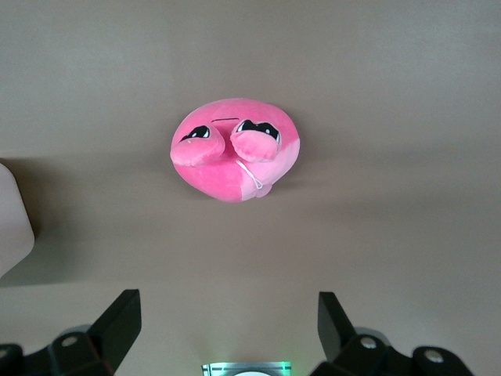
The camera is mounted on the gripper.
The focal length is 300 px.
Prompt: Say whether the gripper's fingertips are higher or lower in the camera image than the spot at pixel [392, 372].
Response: In the camera image, the gripper's fingertips appear higher than the spot at pixel [392, 372].

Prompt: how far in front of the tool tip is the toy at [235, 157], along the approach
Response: Roughly 20.3 centimeters ahead of the tips.

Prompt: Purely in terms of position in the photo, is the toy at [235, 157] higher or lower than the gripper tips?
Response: In the photo, the toy at [235, 157] appears higher than the gripper tips.

